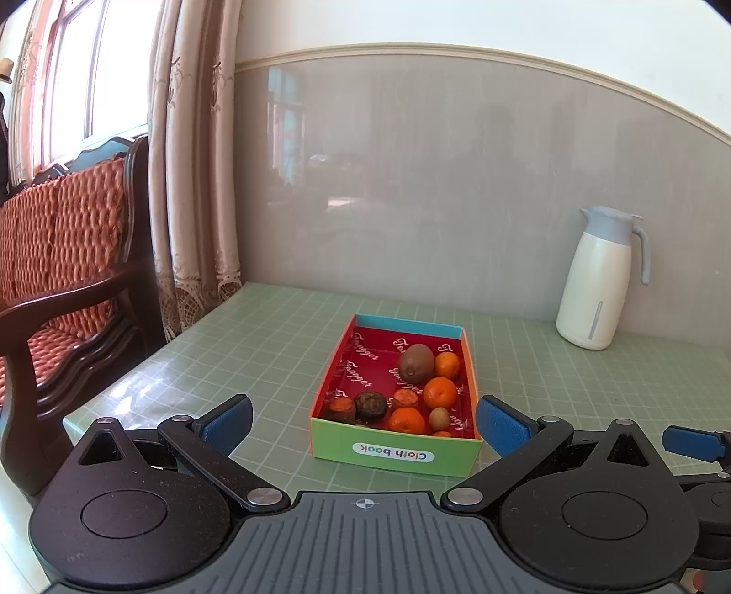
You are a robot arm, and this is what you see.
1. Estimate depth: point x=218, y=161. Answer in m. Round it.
0.62 m
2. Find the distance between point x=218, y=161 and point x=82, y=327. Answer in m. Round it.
0.63 m
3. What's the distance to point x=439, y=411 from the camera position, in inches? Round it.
14 in
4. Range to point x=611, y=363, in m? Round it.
0.49 m
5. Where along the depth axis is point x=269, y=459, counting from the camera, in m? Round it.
0.31 m
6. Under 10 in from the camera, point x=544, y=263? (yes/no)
no
